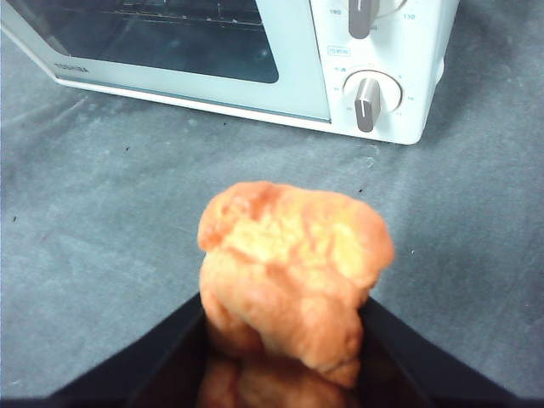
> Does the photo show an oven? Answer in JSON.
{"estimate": true}
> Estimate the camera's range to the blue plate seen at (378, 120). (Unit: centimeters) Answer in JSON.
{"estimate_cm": null}
